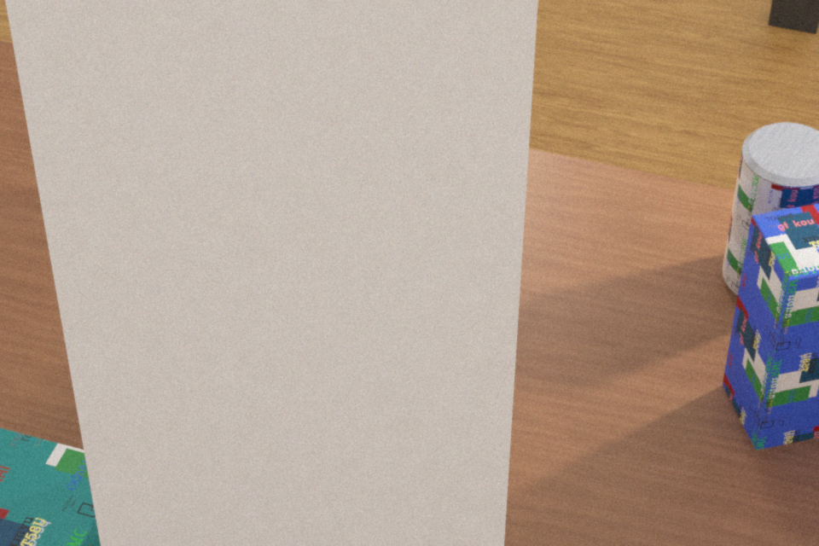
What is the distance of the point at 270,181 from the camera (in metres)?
0.77

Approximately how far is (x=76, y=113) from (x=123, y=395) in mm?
163

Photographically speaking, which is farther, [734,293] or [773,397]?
[734,293]

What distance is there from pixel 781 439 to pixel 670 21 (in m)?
1.94

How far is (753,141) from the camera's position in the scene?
1.30 metres

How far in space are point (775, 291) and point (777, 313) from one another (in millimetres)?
14

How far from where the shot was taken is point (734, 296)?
136.9cm

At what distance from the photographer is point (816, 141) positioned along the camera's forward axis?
4.277 feet

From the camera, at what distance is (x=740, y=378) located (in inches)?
49.94

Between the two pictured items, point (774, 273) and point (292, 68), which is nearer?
point (292, 68)

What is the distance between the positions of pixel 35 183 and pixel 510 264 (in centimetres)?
73.2

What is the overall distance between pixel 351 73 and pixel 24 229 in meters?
0.73

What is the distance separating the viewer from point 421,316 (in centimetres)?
82.3

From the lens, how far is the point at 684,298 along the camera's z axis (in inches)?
53.84

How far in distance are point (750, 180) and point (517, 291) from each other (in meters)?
0.52

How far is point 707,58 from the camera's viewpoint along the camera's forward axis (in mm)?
3058

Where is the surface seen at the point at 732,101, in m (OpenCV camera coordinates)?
(0.502, -0.267, 2.981)

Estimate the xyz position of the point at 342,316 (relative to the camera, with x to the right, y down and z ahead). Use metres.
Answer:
(-0.029, 0.019, 0.823)

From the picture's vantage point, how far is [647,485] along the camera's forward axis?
124.4 cm

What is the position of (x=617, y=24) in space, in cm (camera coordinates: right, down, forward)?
(33.8, -40.5, 312.2)

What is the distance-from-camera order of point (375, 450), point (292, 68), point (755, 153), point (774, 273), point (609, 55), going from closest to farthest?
point (292, 68) → point (375, 450) → point (774, 273) → point (755, 153) → point (609, 55)

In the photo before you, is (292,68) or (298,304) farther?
(298,304)

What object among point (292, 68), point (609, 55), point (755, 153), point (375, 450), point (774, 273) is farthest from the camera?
point (609, 55)
